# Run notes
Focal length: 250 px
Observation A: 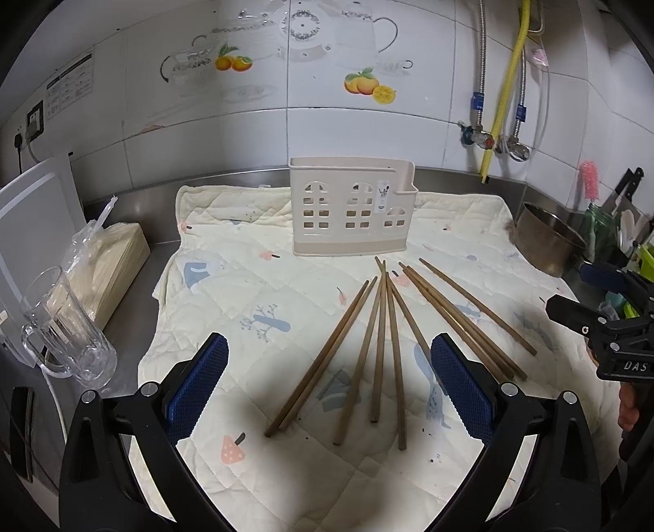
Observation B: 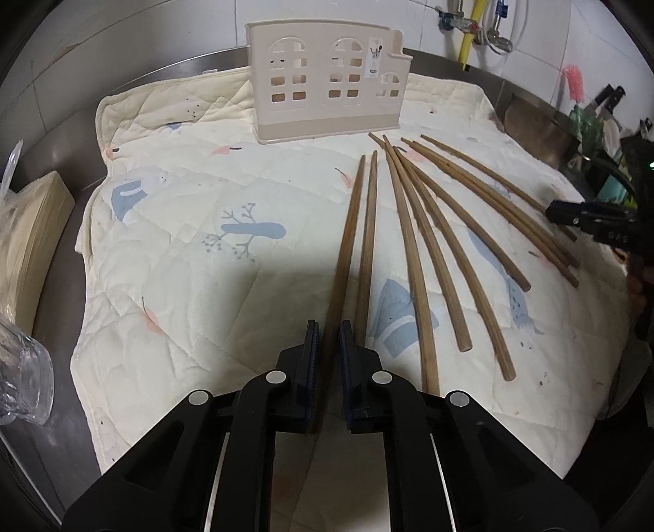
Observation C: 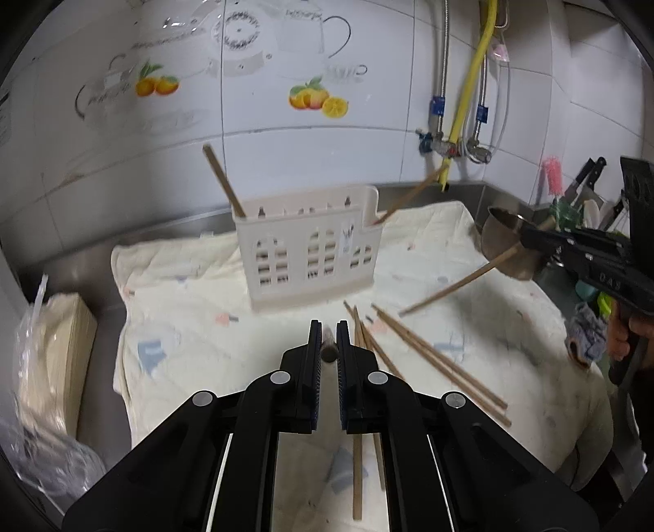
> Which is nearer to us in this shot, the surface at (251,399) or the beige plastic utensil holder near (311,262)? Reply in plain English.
Comparing how far the surface at (251,399) and the beige plastic utensil holder near (311,262) are from the camera, the nearer is the surface at (251,399).
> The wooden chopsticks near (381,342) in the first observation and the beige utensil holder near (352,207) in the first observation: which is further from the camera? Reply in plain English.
Of the wooden chopsticks near (381,342) in the first observation and the beige utensil holder near (352,207) in the first observation, the more distant from the viewpoint is the beige utensil holder.
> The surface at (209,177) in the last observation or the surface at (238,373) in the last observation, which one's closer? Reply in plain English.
Measured from the camera, the closer of the surface at (238,373) in the last observation and the surface at (209,177) in the last observation is the surface at (238,373) in the last observation.
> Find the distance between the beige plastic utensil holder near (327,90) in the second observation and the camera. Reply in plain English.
From where the picture was taken, the beige plastic utensil holder near (327,90) in the second observation is about 223 millimeters away.
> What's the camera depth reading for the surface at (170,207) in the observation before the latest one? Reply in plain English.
The surface at (170,207) in the observation before the latest one lies at roughly 183 millimeters from the camera.
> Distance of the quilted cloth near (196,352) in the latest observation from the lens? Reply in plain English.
From the lens, the quilted cloth near (196,352) in the latest observation is about 268 millimeters away.
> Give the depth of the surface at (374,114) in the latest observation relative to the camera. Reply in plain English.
The surface at (374,114) in the latest observation appears at a camera distance of 377 millimeters.
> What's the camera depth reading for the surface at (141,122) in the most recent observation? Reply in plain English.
Looking through the camera, the surface at (141,122) in the most recent observation is about 229 millimeters away.
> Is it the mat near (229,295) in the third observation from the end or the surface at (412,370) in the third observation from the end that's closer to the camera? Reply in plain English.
Looking at the mat near (229,295) in the third observation from the end and the surface at (412,370) in the third observation from the end, the camera sits closer to the surface at (412,370) in the third observation from the end.
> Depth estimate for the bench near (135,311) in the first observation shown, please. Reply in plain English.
The camera sees the bench near (135,311) in the first observation shown at a depth of 285 millimeters.
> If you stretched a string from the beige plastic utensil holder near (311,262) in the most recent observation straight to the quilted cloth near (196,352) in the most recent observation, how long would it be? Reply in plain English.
Going straight from the beige plastic utensil holder near (311,262) in the most recent observation to the quilted cloth near (196,352) in the most recent observation covers 186 millimeters.
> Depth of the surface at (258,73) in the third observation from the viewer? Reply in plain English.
The surface at (258,73) in the third observation is at a depth of 266 millimeters.
